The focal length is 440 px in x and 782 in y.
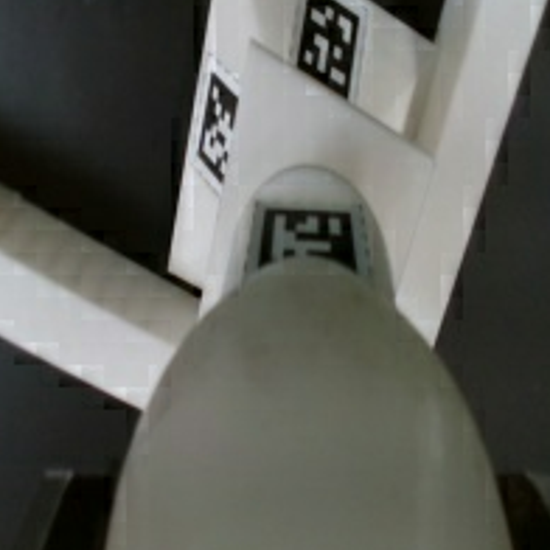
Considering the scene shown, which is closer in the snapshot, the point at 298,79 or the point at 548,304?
the point at 298,79

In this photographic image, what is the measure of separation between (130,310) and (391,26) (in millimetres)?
118

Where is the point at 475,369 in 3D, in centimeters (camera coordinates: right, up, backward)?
(9.6, -2.5, -21.6)

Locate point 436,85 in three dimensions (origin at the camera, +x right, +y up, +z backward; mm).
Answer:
(61, 40, -170)

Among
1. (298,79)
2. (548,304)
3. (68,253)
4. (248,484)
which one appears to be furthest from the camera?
(548,304)

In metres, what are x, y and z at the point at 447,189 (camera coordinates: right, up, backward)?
(0.062, 0.017, -0.162)

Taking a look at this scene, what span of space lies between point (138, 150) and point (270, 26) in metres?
0.07

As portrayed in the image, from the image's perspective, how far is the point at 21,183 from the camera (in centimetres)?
19.0

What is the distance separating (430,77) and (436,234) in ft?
0.12

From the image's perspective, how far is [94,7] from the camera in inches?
6.86

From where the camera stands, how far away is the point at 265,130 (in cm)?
12.3

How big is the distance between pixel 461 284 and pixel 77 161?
0.569 feet

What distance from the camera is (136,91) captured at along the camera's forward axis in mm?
182

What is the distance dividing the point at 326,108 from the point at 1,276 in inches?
5.10

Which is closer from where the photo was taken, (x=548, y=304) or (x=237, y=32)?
(x=237, y=32)

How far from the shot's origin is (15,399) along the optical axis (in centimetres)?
21.6

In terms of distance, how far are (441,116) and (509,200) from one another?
57 mm

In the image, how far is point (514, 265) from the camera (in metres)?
0.20

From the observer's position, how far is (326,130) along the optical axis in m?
0.12

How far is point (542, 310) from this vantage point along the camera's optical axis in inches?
8.22

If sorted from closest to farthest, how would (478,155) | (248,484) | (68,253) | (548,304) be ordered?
(248,484) → (478,155) → (68,253) → (548,304)

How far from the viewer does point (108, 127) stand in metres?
0.18

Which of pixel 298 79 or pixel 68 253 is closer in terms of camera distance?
pixel 298 79
